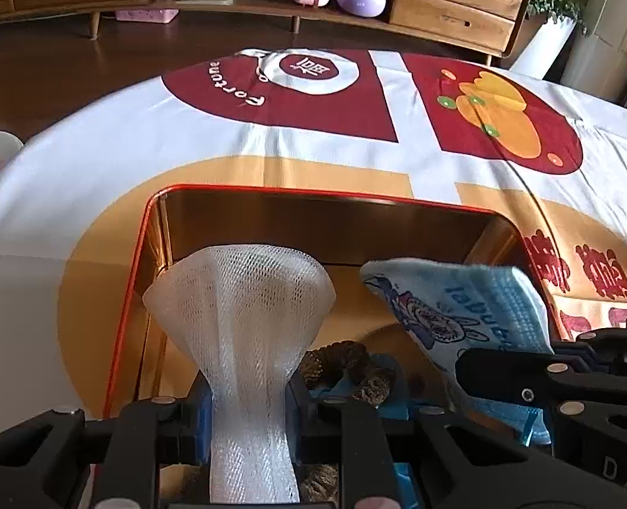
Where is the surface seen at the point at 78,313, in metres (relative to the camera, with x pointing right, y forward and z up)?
(-0.122, 0.207, -0.031)

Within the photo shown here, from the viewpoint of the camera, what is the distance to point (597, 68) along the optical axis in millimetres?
1514

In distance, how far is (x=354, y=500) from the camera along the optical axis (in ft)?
0.201

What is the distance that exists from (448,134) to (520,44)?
1.567 metres

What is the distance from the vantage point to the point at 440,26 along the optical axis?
147.2 centimetres

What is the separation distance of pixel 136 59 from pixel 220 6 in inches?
14.42

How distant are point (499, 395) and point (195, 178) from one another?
9.01 inches

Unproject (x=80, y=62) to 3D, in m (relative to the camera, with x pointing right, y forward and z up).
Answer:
(-0.801, 1.316, 0.703)

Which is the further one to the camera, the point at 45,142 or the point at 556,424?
the point at 45,142

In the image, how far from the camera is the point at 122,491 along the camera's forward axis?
58 millimetres

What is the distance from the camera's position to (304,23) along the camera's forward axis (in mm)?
1627

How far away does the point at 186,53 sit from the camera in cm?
141.3

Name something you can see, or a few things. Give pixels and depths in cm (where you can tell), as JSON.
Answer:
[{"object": "white foam net sleeve", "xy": [241, 305]}, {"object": "open red-rimmed gold tin", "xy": [312, 193], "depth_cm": 20.3}, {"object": "mask", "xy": [448, 305], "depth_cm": 14.8}]

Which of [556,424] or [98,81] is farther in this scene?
[98,81]

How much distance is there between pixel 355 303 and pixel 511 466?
0.172 metres

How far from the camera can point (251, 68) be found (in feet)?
1.303

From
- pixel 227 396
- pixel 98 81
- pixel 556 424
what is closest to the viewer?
pixel 556 424

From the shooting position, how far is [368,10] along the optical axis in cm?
143.1
